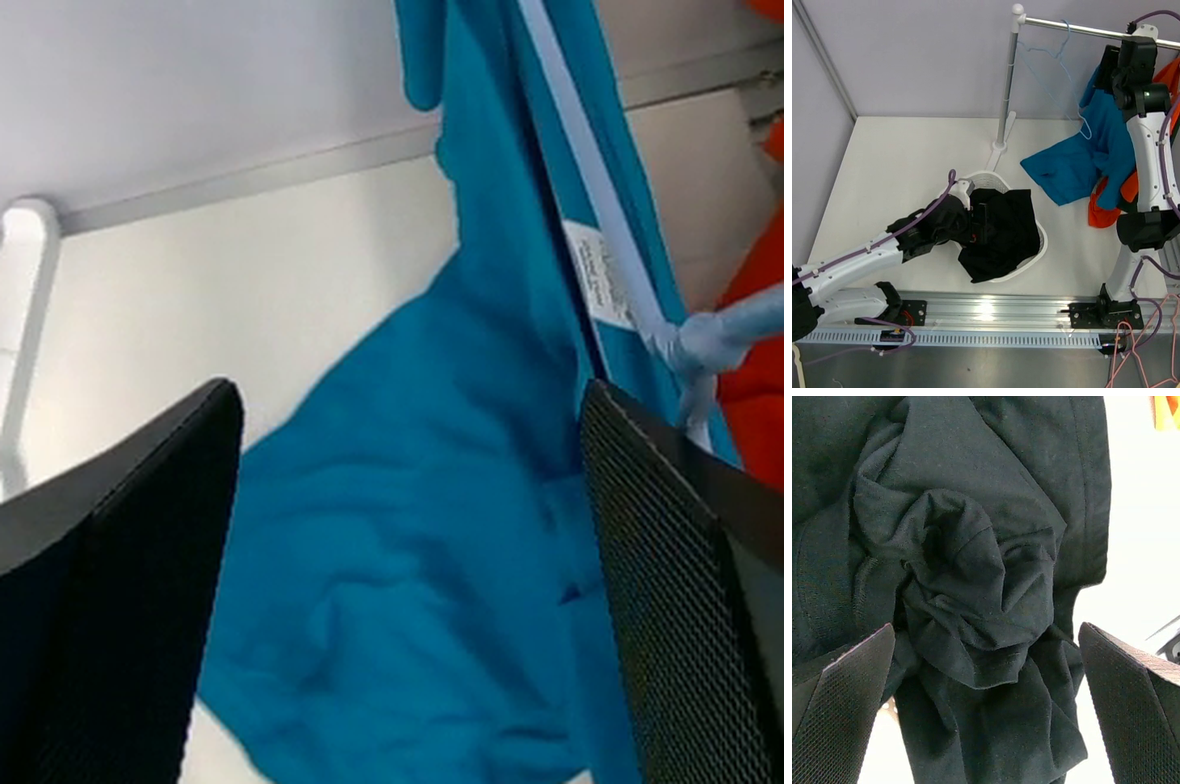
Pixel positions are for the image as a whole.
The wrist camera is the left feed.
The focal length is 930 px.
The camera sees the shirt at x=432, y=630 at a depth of 48.6 cm.
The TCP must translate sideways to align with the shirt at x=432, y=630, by 0.7 cm right.
